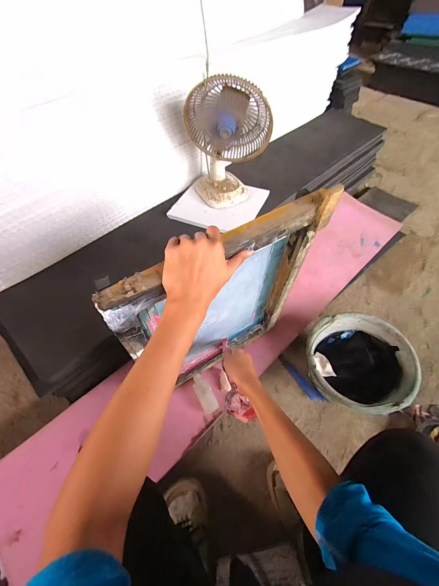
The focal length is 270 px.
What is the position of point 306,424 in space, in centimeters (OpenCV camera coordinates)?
(22.9, 34.6, 70.3)

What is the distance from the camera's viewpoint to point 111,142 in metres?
0.687

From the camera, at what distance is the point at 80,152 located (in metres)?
0.645

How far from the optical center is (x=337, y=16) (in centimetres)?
98.2

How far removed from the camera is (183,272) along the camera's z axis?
30.5 cm

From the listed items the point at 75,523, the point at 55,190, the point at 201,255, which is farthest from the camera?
the point at 55,190

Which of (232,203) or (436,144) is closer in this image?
(232,203)

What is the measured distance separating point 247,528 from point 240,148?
3.068 feet

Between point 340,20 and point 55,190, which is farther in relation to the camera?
point 340,20

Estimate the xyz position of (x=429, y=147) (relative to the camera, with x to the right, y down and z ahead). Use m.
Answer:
(1.072, -0.740, 1.362)

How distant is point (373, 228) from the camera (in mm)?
1017

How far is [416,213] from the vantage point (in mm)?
1184

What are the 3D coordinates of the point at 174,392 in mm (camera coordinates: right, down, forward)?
(-112, 249, 666)

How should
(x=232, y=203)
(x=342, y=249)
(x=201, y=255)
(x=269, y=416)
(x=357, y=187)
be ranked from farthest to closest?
(x=357, y=187)
(x=342, y=249)
(x=232, y=203)
(x=269, y=416)
(x=201, y=255)

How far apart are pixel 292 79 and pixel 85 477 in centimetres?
144.4

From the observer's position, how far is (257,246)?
1.242 feet

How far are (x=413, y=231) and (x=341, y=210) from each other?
0.375 m

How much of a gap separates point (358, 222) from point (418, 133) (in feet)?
3.028

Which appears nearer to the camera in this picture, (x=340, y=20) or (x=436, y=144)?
(x=340, y=20)

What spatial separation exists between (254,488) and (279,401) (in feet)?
0.687

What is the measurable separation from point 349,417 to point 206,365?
404mm

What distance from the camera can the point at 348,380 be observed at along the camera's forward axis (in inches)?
27.04

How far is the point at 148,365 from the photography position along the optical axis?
26.9 centimetres
